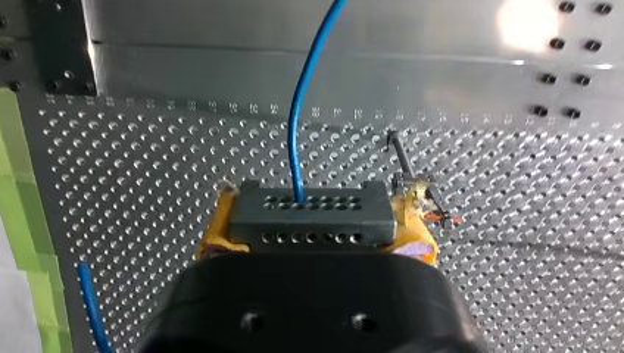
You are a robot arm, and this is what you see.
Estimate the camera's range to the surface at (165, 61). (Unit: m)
approx. 0.414 metres
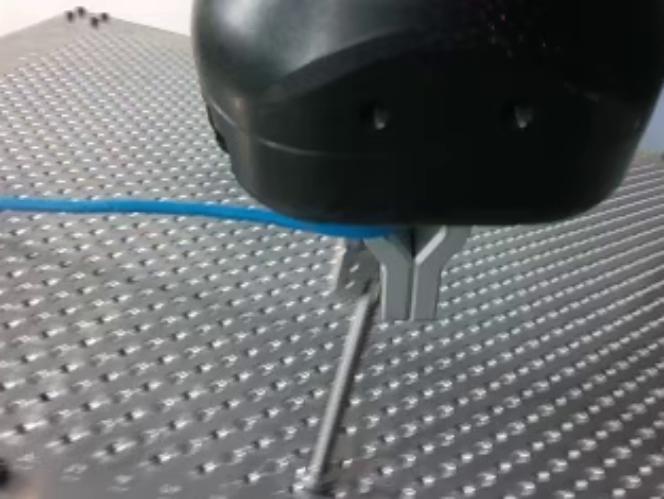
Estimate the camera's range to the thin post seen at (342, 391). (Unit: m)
approx. 0.263 metres
